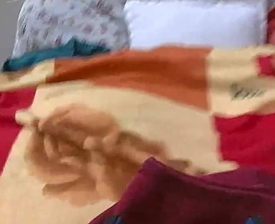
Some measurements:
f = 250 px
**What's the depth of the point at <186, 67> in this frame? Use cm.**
37.2 cm

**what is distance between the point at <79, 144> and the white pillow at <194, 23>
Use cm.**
50.7 cm

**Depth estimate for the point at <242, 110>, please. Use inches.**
12.9 in

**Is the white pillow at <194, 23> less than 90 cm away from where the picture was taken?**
Yep

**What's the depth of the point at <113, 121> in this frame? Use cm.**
28.0 cm

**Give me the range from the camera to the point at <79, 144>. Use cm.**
24.3 cm

